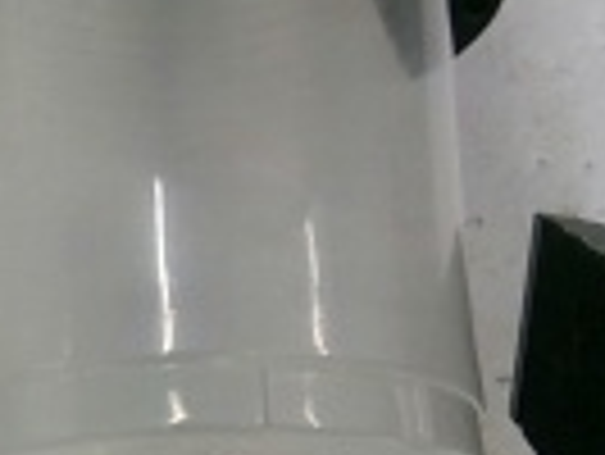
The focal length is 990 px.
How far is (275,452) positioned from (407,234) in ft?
0.071

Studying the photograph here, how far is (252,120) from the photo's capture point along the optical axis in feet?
0.269

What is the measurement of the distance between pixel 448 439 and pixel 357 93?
3.0cm

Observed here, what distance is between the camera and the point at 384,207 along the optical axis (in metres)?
0.086

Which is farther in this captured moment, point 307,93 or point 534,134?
point 534,134

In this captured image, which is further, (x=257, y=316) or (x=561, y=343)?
(x=561, y=343)

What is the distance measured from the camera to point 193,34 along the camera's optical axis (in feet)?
0.270

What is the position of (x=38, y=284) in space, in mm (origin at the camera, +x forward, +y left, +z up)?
(79, 22, -5)

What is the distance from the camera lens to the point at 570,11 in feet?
0.858

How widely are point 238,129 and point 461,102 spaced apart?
17.3cm

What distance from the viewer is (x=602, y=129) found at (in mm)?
253

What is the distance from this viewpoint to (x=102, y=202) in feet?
0.258

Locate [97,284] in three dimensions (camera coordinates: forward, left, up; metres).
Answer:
(0.078, 0.016, -0.005)

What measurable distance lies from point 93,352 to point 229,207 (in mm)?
16

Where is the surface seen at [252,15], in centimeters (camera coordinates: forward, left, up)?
(8.4, 0.4, 1.8)

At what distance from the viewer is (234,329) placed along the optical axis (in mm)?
78

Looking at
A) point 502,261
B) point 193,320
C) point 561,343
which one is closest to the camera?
point 193,320

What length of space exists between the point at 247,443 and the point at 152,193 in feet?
0.071

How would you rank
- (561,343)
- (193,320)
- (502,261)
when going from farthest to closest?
1. (502,261)
2. (561,343)
3. (193,320)

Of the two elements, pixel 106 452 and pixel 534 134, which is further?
pixel 534 134

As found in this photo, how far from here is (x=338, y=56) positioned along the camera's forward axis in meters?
0.087

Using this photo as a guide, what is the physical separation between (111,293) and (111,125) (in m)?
0.014

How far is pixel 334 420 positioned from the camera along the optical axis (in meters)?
0.079
